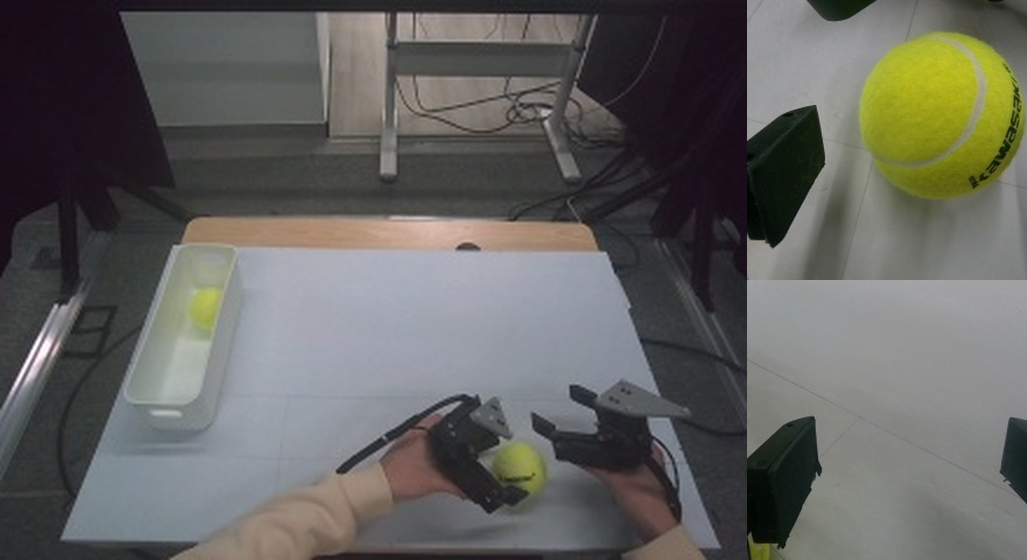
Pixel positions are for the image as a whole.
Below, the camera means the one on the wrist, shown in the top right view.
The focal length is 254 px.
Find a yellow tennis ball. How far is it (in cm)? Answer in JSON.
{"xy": [942, 114], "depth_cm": 8.0}
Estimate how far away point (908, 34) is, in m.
0.175
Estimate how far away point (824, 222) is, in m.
0.114
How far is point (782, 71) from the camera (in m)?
0.141
